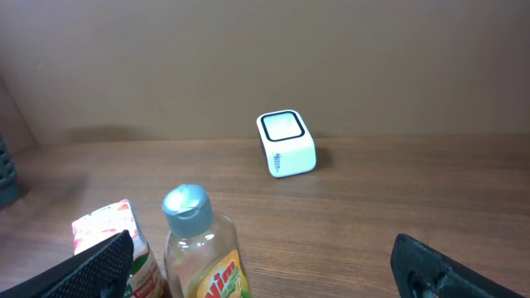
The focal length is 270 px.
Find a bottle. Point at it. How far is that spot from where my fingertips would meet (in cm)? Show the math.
Where the fingertips would meet: pixel (261, 246), depth ≈ 9.5 cm
Bottle: pixel (204, 271), depth ≈ 18.6 cm
Forward = object depth − fingertip depth = 18.6 − 9.5 = 9.1 cm
Right of the fingertips ≈ -4.0 cm
Down from the fingertips ≈ 5.1 cm
Distance = √(forward² + right² + down²) = √(9.1² + (-4.0)² + 5.1²) = 11.2 cm
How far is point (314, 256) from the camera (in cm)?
32.5
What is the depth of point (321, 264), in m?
0.313
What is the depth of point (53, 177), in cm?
64.1
